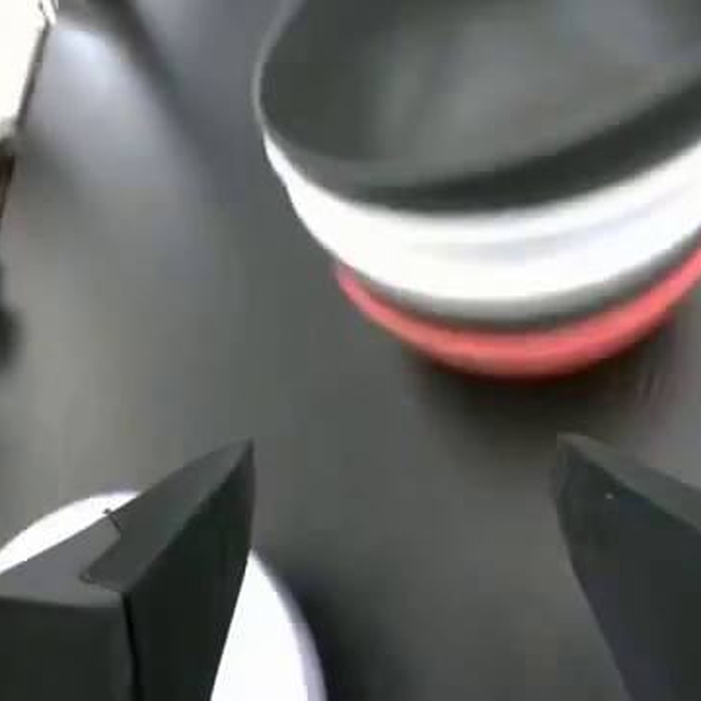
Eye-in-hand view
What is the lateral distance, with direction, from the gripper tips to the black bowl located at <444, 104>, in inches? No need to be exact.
right by 1 in
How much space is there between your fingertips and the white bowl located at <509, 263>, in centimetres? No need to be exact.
8 cm
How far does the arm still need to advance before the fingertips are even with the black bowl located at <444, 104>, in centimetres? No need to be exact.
16 cm
